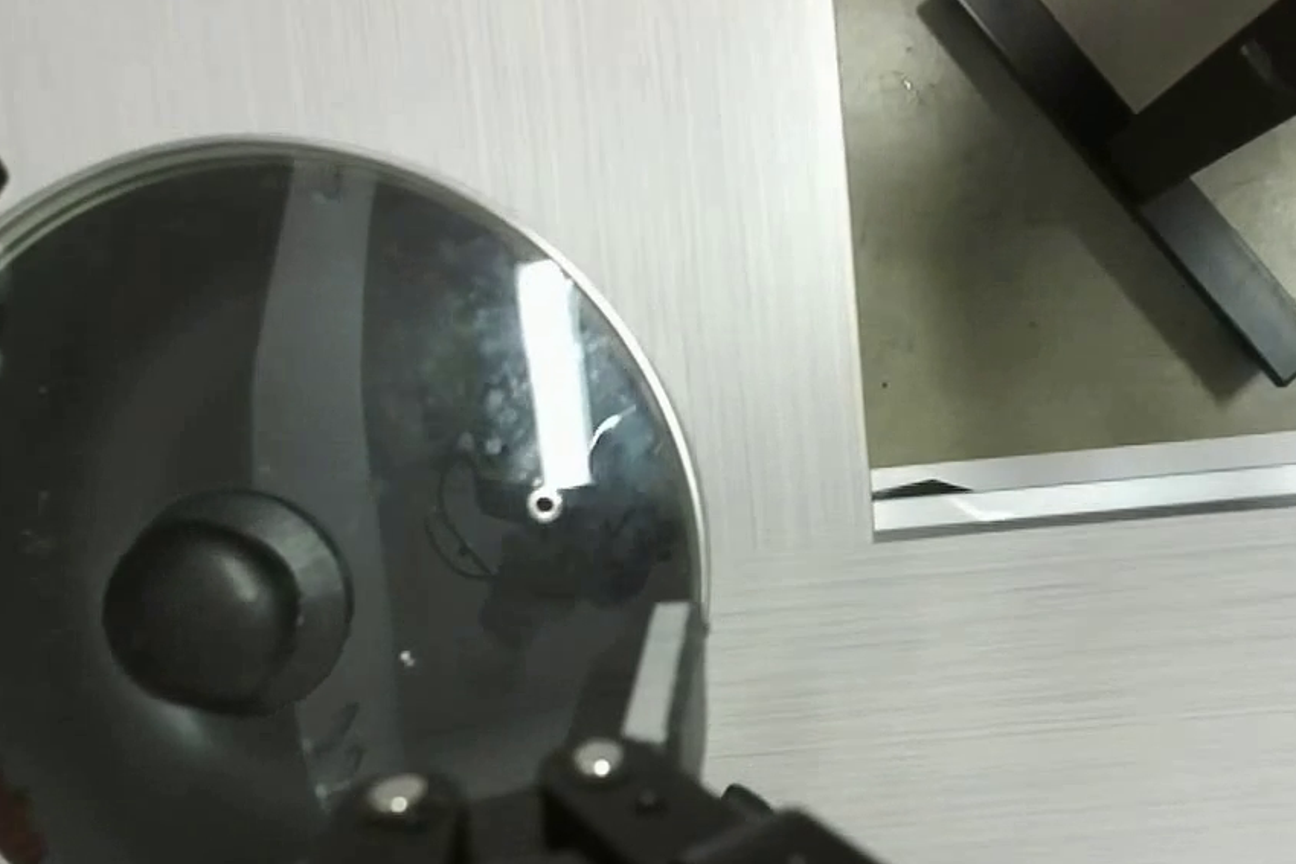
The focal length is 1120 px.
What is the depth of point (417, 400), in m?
0.32
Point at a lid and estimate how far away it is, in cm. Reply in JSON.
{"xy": [269, 521], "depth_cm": 28.3}
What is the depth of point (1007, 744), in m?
0.44
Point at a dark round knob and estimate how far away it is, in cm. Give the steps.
Pixel: (227, 587)
Opposite edges: (215, 710), (239, 493)
Size in the image = √((239 - 215)² + (710 - 493)²) = 218 px
True size ≈ 5.4 cm
Depth = focal length × true size / size in the image = 1120 × 5.4 / 218 = 27.7 cm
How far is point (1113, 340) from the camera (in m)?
1.35
